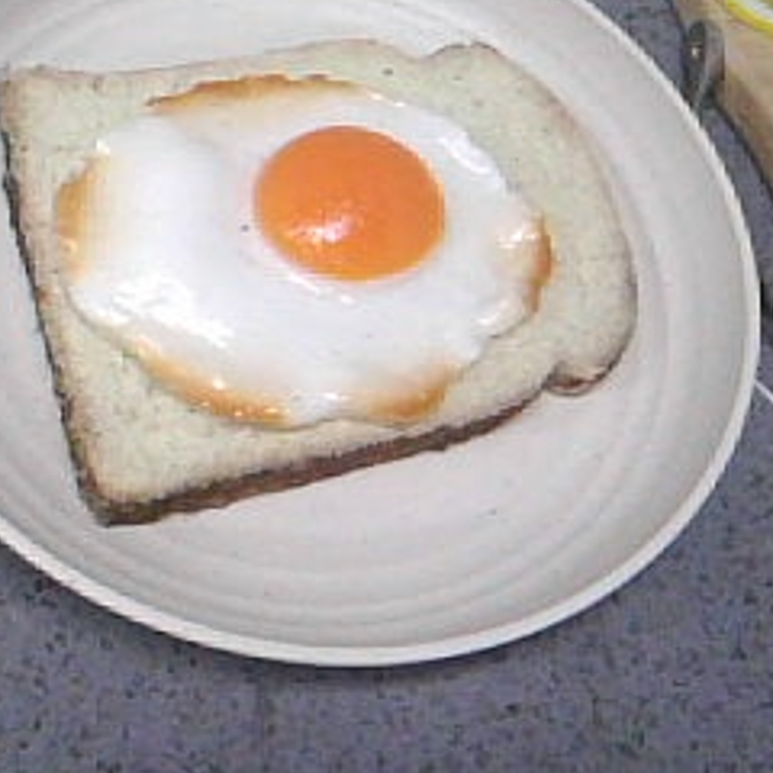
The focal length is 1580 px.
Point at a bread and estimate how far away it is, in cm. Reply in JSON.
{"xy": [156, 458], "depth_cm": 30.6}
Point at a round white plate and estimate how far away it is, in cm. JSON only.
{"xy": [462, 549], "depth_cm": 32.0}
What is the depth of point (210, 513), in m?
0.32
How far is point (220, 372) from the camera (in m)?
0.31
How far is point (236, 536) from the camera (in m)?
0.31
